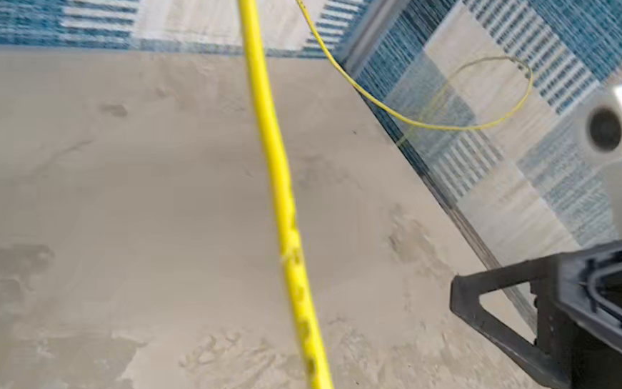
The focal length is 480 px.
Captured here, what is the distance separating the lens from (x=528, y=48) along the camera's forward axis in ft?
1.987

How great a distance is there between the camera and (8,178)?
379mm

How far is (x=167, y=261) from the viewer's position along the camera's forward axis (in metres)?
0.400

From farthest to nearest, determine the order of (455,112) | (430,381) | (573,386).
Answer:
(455,112), (430,381), (573,386)

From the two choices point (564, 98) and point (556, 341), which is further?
point (564, 98)

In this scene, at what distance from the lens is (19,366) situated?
1.014ft

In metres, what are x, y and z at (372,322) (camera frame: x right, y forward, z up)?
(0.062, 0.468, -0.119)

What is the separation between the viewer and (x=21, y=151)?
0.397m

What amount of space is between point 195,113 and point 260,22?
18.5 centimetres

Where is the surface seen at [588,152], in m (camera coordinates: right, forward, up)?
(0.147, 0.237, 0.021)

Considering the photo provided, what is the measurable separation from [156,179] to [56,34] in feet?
0.586

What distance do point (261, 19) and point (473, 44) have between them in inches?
11.42

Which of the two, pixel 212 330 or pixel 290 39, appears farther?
pixel 290 39

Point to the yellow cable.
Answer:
(281, 199)

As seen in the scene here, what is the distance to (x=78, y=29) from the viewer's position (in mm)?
513

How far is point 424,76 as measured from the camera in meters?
0.723

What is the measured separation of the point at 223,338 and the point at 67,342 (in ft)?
0.338

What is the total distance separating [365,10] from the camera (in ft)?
2.425
